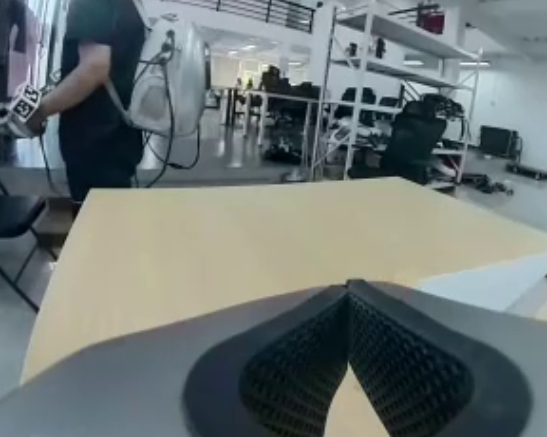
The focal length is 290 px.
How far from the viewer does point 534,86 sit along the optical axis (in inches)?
140.40

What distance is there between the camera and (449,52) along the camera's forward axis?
242.6cm

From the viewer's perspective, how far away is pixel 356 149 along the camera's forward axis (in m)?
2.308

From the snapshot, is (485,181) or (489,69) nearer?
(485,181)

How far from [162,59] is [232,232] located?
66.2cm

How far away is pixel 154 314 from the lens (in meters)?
0.349

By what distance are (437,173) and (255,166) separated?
2174mm

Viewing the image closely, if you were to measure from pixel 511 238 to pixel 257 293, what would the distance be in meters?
0.609

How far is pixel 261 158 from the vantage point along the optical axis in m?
2.943

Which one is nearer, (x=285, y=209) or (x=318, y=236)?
(x=318, y=236)

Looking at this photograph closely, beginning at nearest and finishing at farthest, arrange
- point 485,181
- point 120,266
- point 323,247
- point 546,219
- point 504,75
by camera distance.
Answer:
1. point 120,266
2. point 323,247
3. point 546,219
4. point 485,181
5. point 504,75

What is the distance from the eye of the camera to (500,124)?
4253mm

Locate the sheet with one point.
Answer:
(490, 278)

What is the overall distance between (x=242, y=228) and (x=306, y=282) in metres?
0.191

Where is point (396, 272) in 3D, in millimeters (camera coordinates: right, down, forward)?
(199, 97, 457)

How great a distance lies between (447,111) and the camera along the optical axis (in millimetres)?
2598

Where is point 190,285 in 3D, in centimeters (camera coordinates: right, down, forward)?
(-11.2, 9.2, 40.4)

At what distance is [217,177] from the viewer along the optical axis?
239.9 cm
